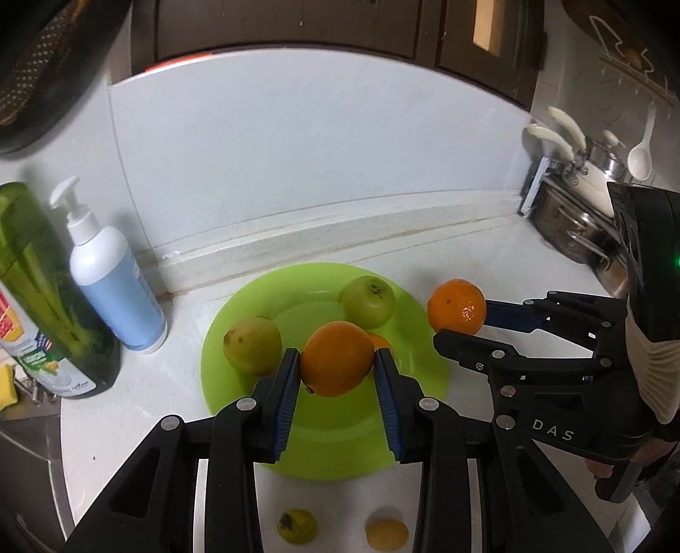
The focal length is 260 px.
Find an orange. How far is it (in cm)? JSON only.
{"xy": [336, 357], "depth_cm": 10.6}
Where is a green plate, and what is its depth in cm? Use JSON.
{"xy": [336, 440], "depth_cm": 17.5}
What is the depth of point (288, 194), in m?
0.276
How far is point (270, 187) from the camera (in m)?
0.261
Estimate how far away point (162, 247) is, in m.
0.242
